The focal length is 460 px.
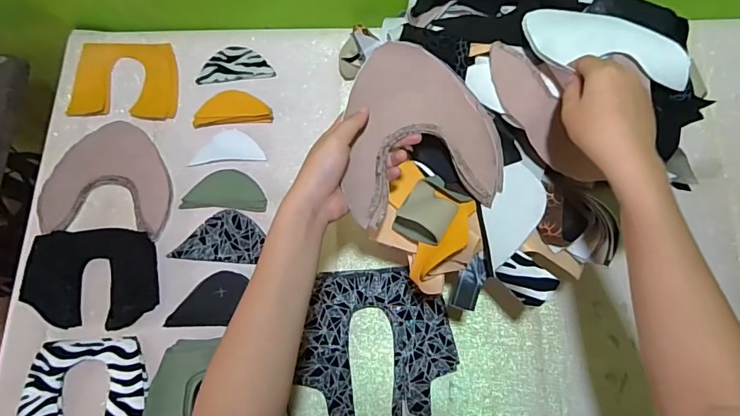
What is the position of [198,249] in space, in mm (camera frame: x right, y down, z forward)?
(-229, 57, 632)

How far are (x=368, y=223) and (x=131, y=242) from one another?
36.1 cm

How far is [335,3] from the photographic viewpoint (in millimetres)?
680

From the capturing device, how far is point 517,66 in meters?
0.464

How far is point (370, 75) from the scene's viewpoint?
454 mm

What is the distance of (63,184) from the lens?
0.656m

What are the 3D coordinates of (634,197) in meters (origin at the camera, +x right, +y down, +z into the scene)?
(0.203, -0.008, 0.347)

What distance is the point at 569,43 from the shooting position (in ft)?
1.484

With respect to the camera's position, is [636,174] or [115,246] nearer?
[636,174]

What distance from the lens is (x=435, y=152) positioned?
0.496m

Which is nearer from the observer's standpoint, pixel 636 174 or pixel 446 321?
pixel 636 174

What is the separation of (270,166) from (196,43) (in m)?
0.229

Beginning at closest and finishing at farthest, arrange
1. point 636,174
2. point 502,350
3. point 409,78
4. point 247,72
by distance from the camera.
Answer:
1. point 636,174
2. point 409,78
3. point 502,350
4. point 247,72

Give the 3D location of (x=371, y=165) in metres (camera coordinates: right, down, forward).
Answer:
(0.003, -0.042, 0.463)

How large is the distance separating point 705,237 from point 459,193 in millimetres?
370

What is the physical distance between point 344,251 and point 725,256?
1.620 feet

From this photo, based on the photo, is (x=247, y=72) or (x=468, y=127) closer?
(x=468, y=127)

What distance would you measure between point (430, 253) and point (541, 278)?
0.368 ft

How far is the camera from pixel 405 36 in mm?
515

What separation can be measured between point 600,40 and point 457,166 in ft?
0.632

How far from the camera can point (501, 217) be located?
1.542ft

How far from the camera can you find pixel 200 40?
72.1 cm

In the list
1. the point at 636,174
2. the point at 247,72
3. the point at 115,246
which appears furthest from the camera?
the point at 247,72
